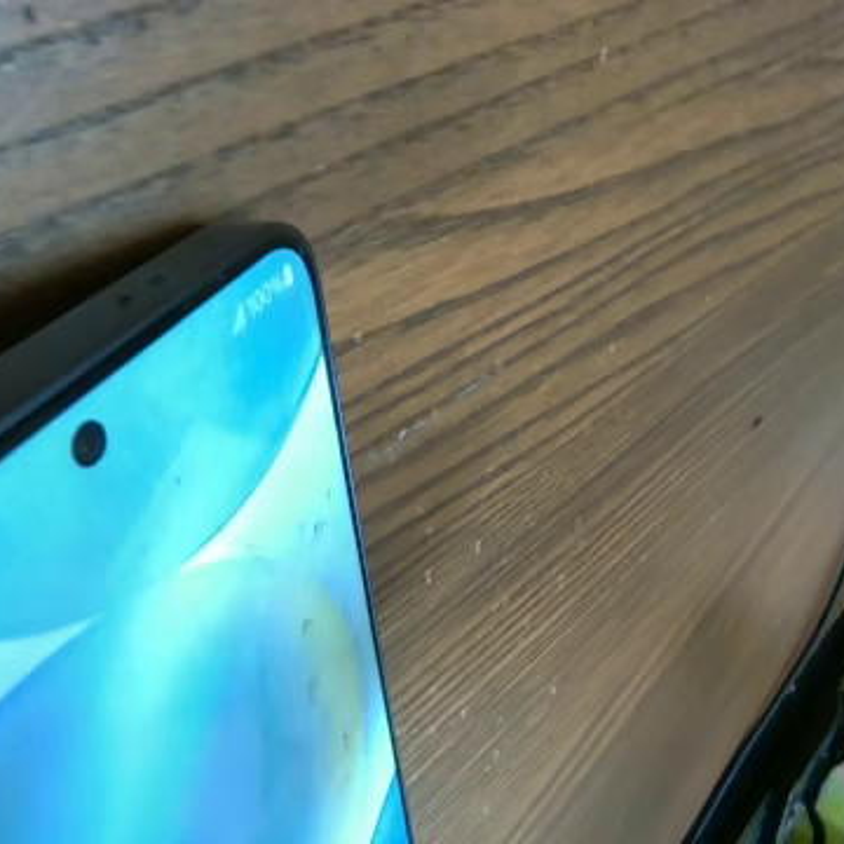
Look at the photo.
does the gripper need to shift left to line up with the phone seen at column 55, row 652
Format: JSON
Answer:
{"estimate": true}
